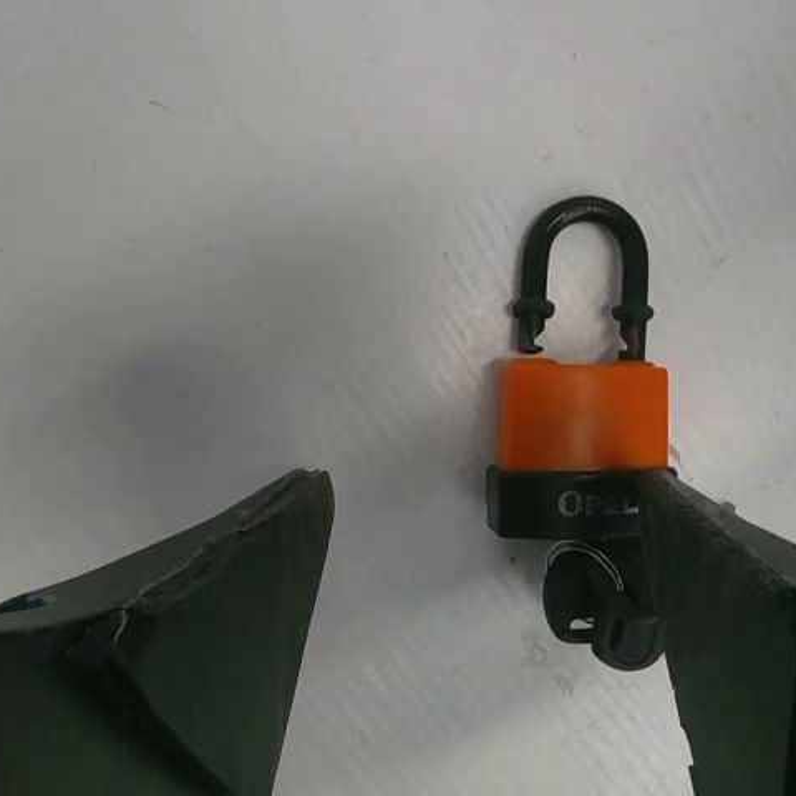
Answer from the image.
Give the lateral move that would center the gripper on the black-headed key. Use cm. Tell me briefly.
Close to 2.9 centimeters right.
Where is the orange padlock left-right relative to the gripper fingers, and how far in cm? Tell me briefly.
Approximately 2.3 centimeters right.
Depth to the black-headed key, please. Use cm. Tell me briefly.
Roughly 15.7 centimeters.
